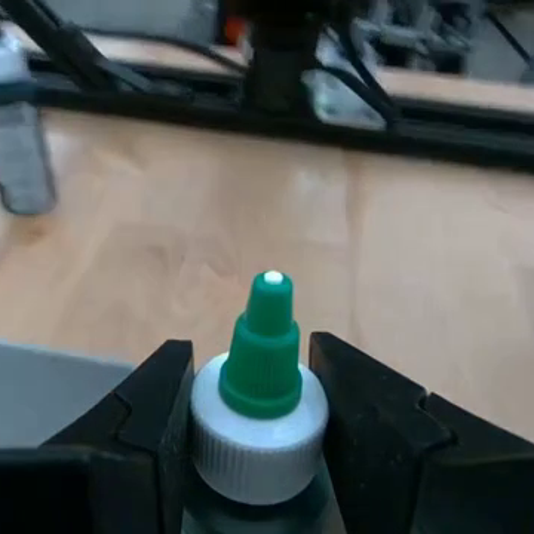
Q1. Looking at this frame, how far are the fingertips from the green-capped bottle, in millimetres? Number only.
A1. 27

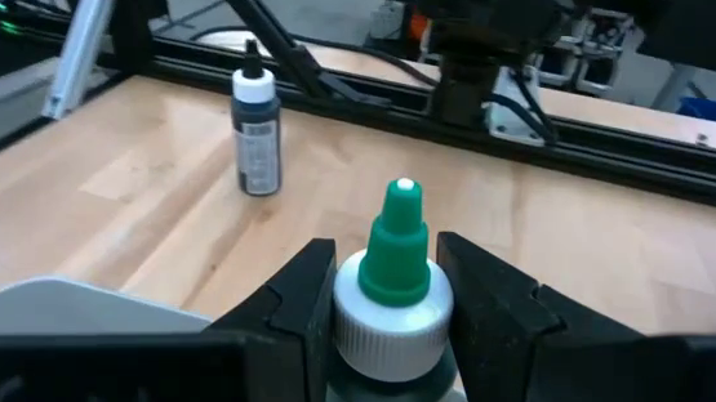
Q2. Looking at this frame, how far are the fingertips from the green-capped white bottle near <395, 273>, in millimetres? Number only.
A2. 28

